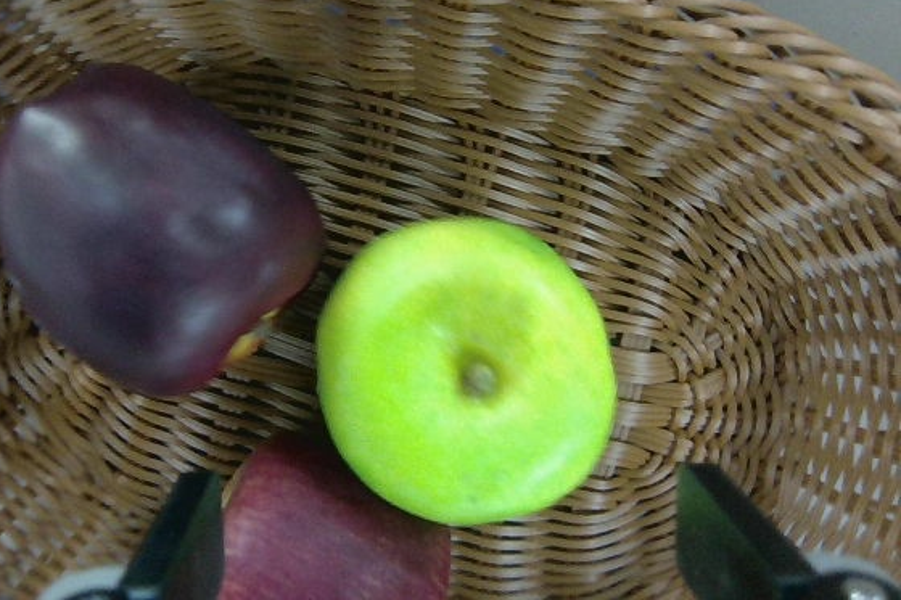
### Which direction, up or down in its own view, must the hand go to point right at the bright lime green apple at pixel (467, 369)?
Up from the camera's view.

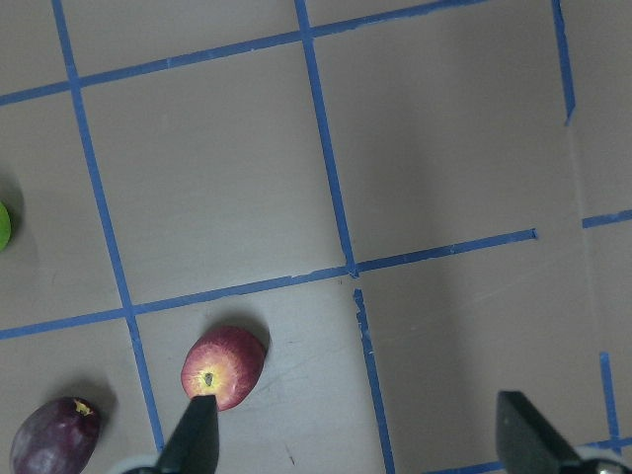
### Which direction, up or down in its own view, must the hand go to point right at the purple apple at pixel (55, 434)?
Down from the camera's view.

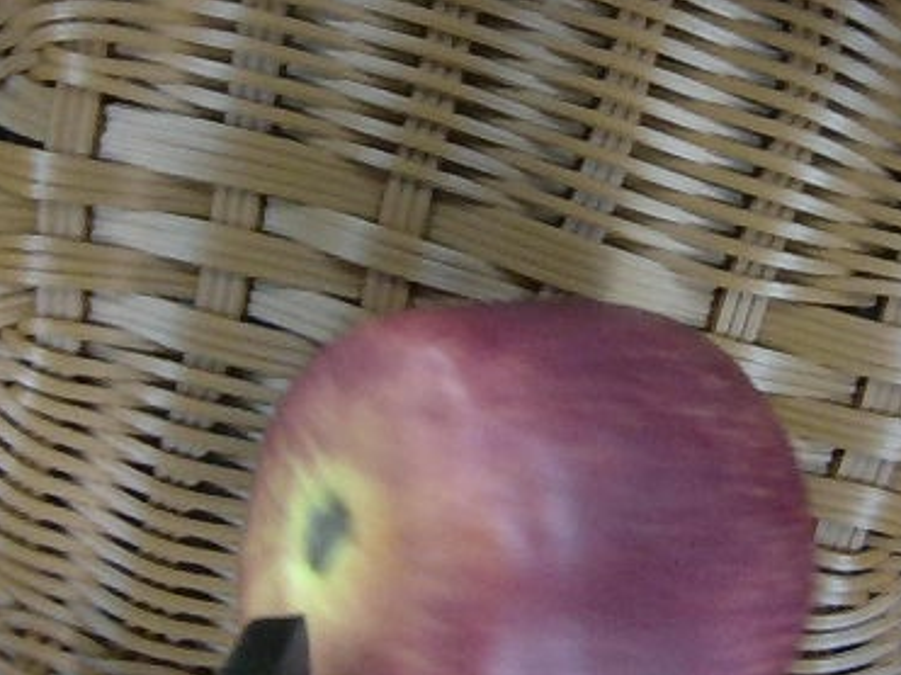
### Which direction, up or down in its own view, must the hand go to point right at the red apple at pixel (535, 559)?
Up from the camera's view.

